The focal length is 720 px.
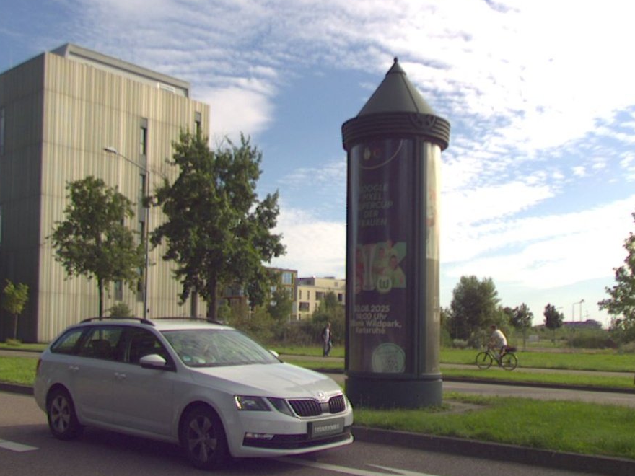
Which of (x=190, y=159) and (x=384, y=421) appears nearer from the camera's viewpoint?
(x=384, y=421)

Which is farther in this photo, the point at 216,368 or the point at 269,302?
the point at 269,302

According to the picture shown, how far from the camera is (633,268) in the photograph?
21444mm

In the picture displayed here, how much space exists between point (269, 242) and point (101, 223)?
1111cm

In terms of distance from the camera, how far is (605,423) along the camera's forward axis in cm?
860

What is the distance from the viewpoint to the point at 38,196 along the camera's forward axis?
59376mm

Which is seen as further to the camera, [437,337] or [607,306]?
[607,306]

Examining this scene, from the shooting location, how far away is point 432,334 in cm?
1085

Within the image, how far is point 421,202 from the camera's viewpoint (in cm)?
1081

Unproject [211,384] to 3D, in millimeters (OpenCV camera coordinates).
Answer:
(-1053, 1419, 7039)

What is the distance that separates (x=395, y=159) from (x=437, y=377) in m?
3.23

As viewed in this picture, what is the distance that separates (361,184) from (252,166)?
2283 centimetres

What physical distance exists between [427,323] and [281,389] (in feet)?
13.2

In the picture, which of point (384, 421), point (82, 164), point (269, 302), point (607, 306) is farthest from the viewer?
point (82, 164)

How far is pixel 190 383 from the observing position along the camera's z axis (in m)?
7.11

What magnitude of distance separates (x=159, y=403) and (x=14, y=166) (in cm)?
6110

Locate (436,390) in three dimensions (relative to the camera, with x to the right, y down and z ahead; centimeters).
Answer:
(178, 221, 1062)

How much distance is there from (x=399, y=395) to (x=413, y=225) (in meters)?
2.46

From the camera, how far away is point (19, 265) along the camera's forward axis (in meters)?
60.5

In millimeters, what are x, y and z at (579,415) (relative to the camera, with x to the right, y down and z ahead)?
(3385, 2242, 9227)

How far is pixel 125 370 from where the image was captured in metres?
7.79

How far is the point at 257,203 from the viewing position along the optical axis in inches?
1418

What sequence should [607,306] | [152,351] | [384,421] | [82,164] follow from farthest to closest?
[82,164]
[607,306]
[384,421]
[152,351]
